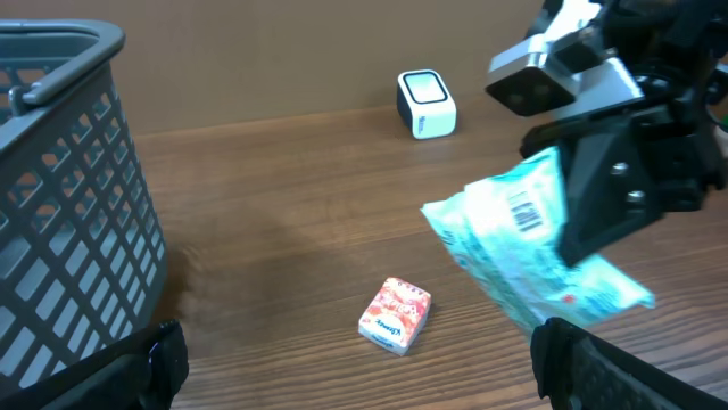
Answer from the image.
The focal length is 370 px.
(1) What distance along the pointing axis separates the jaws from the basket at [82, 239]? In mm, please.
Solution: 166
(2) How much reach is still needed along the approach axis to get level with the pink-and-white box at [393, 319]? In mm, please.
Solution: 231
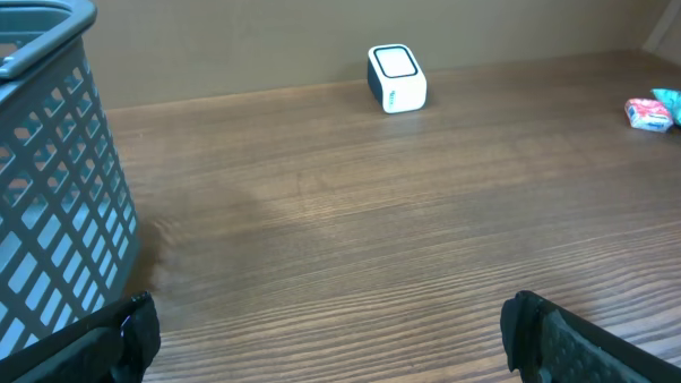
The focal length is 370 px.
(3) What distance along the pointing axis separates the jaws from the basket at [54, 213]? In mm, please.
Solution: 166
